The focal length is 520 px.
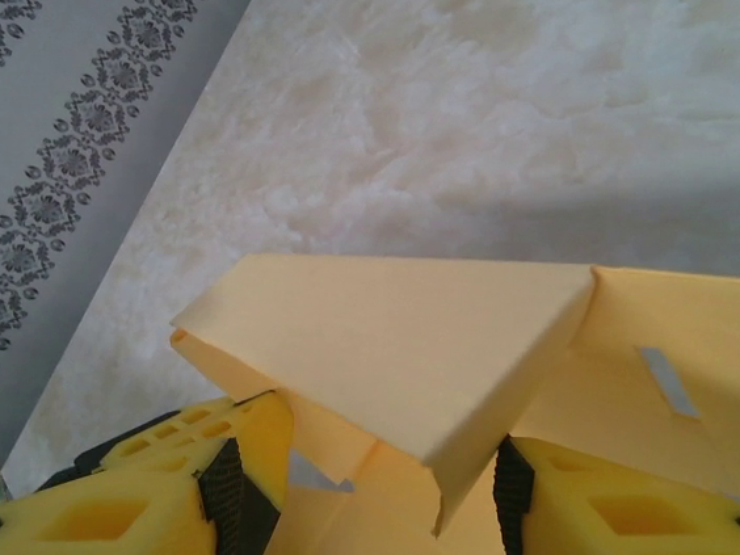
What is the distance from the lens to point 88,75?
22.31 inches

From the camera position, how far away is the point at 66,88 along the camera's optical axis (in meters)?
0.55

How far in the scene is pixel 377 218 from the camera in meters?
0.33

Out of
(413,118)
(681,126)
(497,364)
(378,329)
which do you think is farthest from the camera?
(413,118)

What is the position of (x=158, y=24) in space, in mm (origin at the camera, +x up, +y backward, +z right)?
(306, -611, -256)

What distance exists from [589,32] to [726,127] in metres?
0.10

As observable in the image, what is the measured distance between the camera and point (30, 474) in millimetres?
473

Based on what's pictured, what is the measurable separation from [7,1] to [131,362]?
1.285 ft

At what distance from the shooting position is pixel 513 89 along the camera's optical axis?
0.30 metres

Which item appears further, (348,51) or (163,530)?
(348,51)

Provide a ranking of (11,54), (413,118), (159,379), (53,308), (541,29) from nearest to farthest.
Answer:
1. (541,29)
2. (413,118)
3. (159,379)
4. (11,54)
5. (53,308)

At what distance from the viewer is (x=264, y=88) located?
0.51 meters

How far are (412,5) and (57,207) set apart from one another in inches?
17.14

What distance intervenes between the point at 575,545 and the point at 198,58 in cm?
70.9

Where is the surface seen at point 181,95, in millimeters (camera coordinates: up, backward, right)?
(230, -641, -237)

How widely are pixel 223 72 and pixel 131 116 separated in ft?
0.41

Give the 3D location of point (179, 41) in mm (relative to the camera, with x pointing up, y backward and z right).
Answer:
(293, -631, -237)

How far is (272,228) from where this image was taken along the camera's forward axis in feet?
1.30

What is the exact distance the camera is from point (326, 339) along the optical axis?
0.12 meters

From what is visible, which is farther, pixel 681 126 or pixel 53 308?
pixel 53 308

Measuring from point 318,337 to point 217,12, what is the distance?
0.67 m

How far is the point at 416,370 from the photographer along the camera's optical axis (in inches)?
3.78
